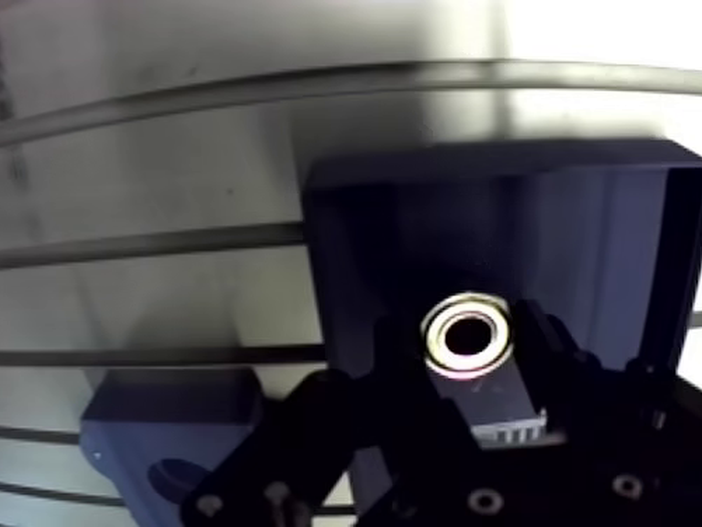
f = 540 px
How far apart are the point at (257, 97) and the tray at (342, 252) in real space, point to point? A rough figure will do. Approx. 6 cm
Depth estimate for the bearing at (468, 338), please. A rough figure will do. Approx. 17 cm
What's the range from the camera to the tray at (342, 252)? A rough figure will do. Approx. 18 cm
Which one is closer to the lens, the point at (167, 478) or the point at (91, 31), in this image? The point at (91, 31)
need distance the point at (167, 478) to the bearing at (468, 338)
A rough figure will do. Approx. 14 cm
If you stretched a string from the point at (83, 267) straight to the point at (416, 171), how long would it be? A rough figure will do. Approx. 13 cm
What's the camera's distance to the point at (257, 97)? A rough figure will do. Approx. 16 cm
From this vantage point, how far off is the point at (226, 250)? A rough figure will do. Approx. 19 cm
